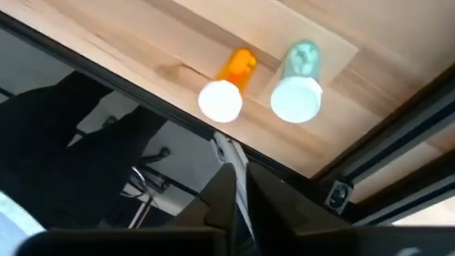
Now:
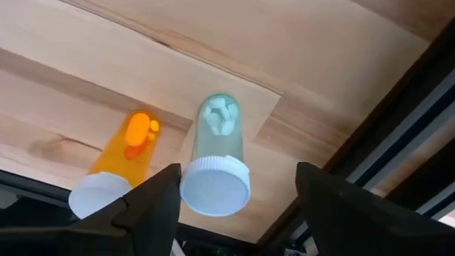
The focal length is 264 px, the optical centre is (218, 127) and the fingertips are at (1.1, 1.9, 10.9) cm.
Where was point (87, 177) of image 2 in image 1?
[210, 82]
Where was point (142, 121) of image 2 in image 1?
[244, 56]
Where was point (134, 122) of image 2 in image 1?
[239, 56]
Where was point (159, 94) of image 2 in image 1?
[260, 36]
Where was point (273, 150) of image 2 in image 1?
[343, 96]
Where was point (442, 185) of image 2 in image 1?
out of view
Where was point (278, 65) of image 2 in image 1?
[362, 22]
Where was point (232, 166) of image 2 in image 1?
[311, 85]
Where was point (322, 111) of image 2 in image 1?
[395, 67]
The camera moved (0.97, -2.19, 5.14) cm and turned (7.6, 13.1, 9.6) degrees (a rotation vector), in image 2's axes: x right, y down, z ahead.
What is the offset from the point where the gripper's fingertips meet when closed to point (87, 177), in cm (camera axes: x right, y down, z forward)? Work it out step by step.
Match in image 1: (210, 82)
Lens distortion: small
With the camera's turn undone = (210, 82) rotated by (-7.6, -13.1, -9.6) degrees = (144, 124)
Disparity in x = 144 - 87 = 57 px
Pixels from centre = 144 - 218 = -74 px
Depth = (focal length · move right - pixels from centre · move ahead) / disparity = (264 · 0.97 - (-74) · 5.14) / 57 = (256.08 - (-380.36)) / 57 = 636.44 / 57 = 11.2 cm
Right of the camera = (x - centre x) · depth / focal length = (87 - 218) · 11.2 / 264 = -5.6 cm
Down from the camera = (y - centre y) · depth / focal length = (177 - 127) · 11.2 / 264 = 2.1 cm
From the fingertips = (right, down, depth) - fingertips = (-5.6, 2.1, 11.2) - (1.1, 1.9, 10.9) = (-6.7, 0.2, 0.3) cm
If I closed now, would that point be between the fingertips? no
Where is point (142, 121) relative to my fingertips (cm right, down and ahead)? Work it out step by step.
Match in image 1: (244, 56)
Lens distortion: small
With the camera's turn undone = (244, 56) rotated by (-7.6, -13.1, -9.6) degrees = (175, 94)
Disparity in x = 175 - 142 = 33 px
Pixels from centre = 175 - 218 = -43 px
Depth = (focal length · move right - pixels from centre · move ahead) / disparity = (264 · 0.97 - (-43) · 5.14) / 33 = (256.08 - (-221.02)) / 33 = 477.1 / 33 = 14.5 cm
Right of the camera = (x - centre x) · depth / focal length = (142 - 218) · 14.5 / 264 = -4.2 cm
Down from the camera = (y - centre y) · depth / focal length = (121 - 127) · 14.5 / 264 = -0.3 cm
From the fingertips = (right, down, depth) - fingertips = (-4.2, -0.3, 14.5) - (1.1, 1.9, 10.9) = (-5.3, -2.2, 3.6) cm
If I closed now, would that point be between the fingertips? no
